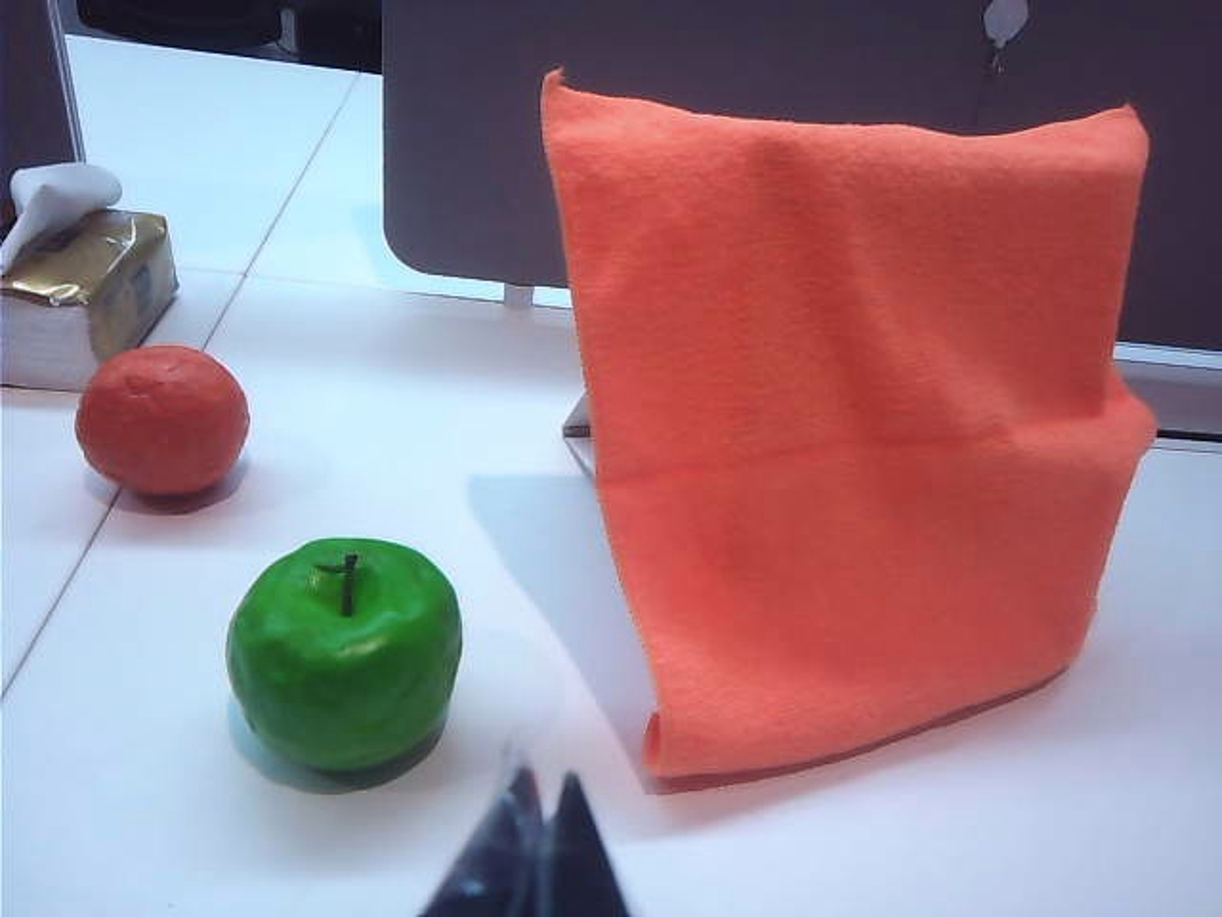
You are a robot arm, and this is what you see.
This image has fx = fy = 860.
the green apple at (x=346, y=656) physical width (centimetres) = 7.8
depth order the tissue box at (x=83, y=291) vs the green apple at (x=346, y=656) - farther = tissue box
